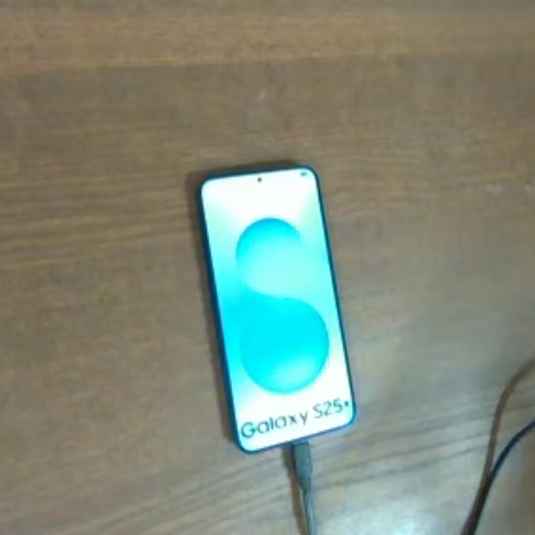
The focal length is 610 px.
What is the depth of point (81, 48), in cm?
34.8
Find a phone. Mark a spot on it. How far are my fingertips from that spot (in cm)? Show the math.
Where the fingertips would meet: pixel (279, 413), depth ≈ 9.5 cm
Phone: pixel (274, 291), depth ≈ 36.0 cm
Ahead = object depth − fingertip depth = 36.0 − 9.5 = 26.5 cm
Right of the fingertips ≈ -0.6 cm
Down from the fingertips ≈ 2.1 cm
Straight-line distance = √(ahead² + right² + down²) = √(26.5² + (-0.6)² + 2.1²) = 26.6 cm
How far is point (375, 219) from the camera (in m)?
0.40
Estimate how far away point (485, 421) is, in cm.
41.1
